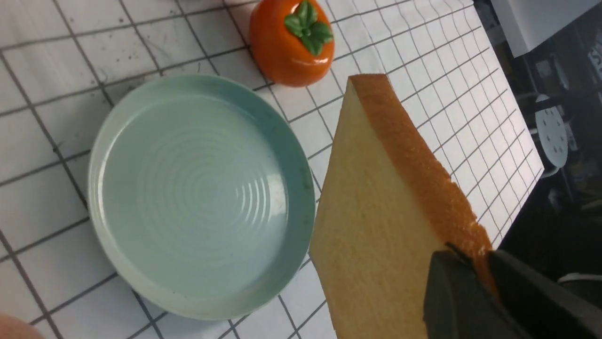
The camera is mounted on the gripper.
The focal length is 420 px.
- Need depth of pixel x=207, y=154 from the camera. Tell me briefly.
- It's roughly 34.0 cm from the lens.
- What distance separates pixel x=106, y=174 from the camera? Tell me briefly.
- 28.1 cm or so.
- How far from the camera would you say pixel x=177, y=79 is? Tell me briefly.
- 32.2 cm, roughly.
